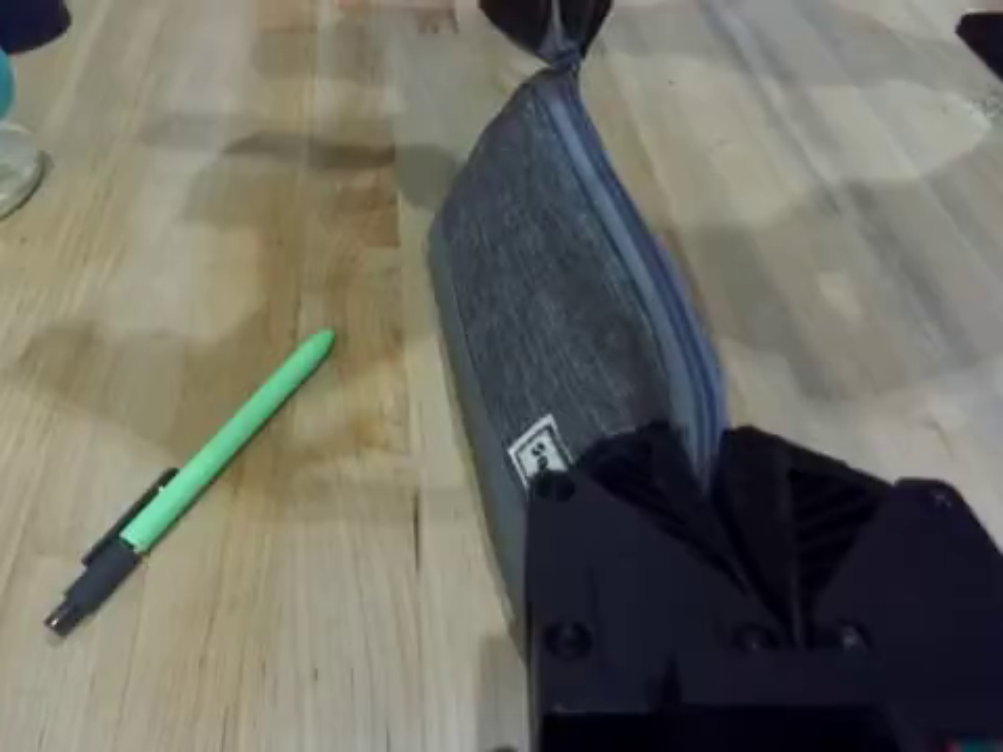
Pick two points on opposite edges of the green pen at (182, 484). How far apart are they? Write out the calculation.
True span ≈ 14.4 cm
Opposite edges: (48, 627), (328, 330)
Span in pixels = sqrt((328 - 48)^2 + (627 - 330)^2) = 408 px
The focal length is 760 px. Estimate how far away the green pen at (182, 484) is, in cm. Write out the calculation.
Distance from the camera = focal length * true span / span in pixels = 760 * 14.4 / 408 = 26.8 cm
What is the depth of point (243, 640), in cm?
24.6
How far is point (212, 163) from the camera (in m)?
0.403
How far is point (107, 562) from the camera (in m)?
0.253
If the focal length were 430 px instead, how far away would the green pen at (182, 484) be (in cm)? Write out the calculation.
Distance from the camera = focal length * true span / span in pixels = 430 * 14.4 / 408 = 15.2 cm
